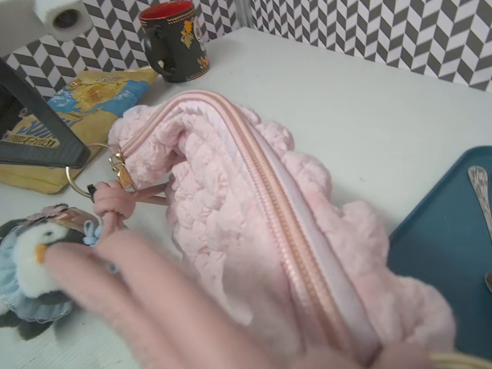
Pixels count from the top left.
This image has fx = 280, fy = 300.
Which direction and how far sideways to align the fingertips with the penguin plush decoration?
18.1 cm to the left
how much further forward from the fingertips to the penguin plush decoration
8.4 cm
